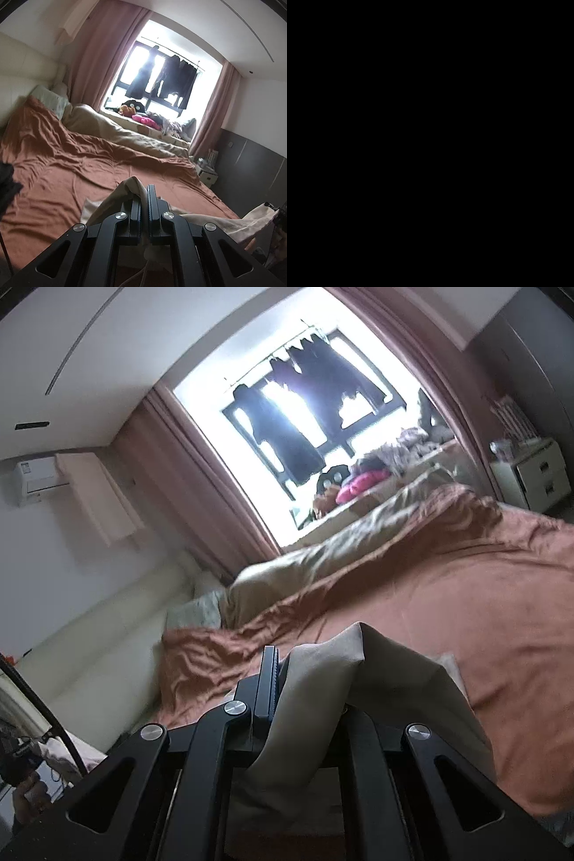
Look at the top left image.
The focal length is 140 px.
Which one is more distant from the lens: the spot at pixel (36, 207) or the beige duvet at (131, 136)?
beige duvet at (131, 136)
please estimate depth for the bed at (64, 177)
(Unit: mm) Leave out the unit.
568
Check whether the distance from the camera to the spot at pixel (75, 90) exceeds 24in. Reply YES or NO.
YES
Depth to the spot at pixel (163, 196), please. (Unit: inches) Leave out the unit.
30
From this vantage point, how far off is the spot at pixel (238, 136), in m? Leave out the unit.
1.78
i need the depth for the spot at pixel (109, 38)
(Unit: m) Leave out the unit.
1.23
